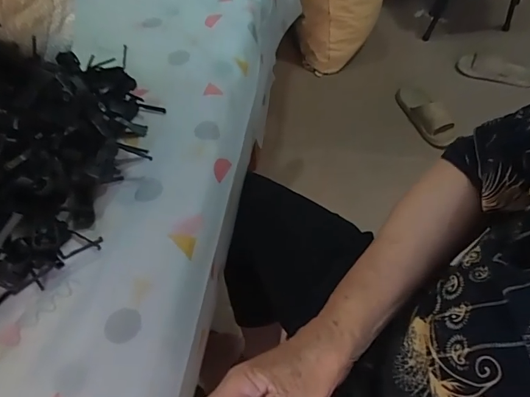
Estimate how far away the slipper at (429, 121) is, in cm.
131.9
